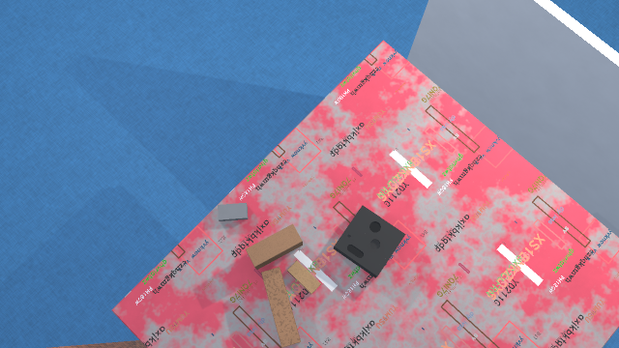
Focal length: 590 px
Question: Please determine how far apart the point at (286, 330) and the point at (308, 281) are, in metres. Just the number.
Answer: 0.098

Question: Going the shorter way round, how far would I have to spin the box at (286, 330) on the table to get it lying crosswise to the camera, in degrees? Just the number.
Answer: 73

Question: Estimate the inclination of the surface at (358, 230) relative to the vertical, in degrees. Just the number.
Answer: 90

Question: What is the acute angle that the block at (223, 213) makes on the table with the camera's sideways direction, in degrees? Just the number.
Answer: 4

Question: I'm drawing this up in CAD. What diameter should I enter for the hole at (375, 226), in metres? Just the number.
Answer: 0.021

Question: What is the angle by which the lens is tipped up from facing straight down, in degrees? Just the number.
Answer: 14

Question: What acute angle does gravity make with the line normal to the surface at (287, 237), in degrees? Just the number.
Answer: 0

